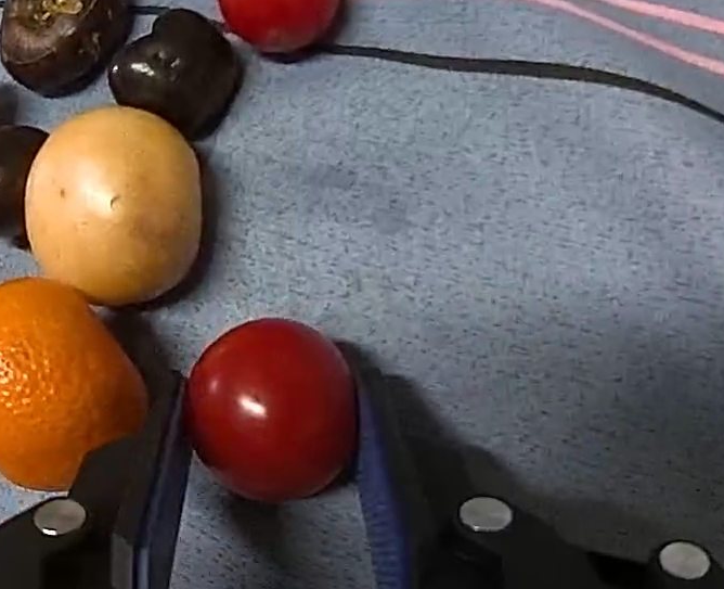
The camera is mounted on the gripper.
Which is farther out, the point at x=650, y=579 or the point at x=584, y=101? Answer in a sentence.
Between the point at x=650, y=579 and the point at x=584, y=101, the more distant from the lens is the point at x=584, y=101.
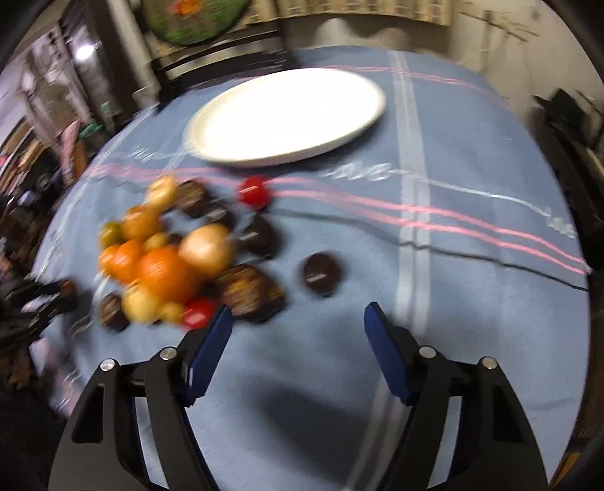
Which is farther out, the point at x=285, y=186 or the point at x=439, y=253? Answer in a sentence.
Between the point at x=285, y=186 and the point at x=439, y=253, the more distant from the lens is the point at x=285, y=186.
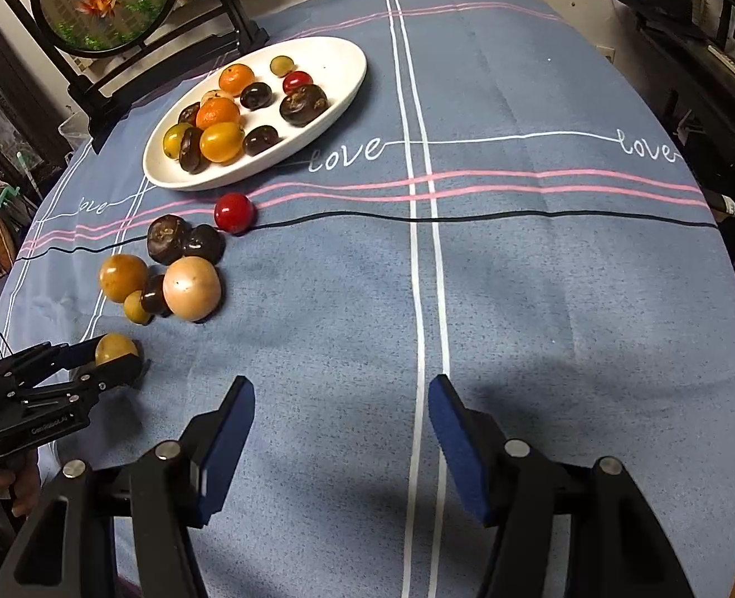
Which is farther out, the point at x=410, y=514 or the point at x=262, y=350? Answer in a sentence.
Between the point at x=410, y=514 and the point at x=262, y=350, the more distant from the lens is the point at x=262, y=350.
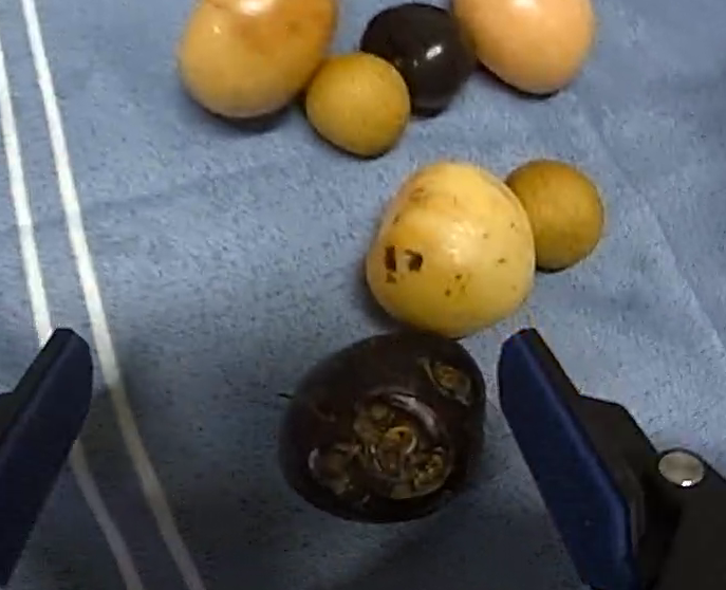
Which is farther out, the point at x=276, y=571 or the point at x=390, y=54? Answer in a sentence.
Between the point at x=276, y=571 and the point at x=390, y=54, the more distant from the lens is the point at x=390, y=54.
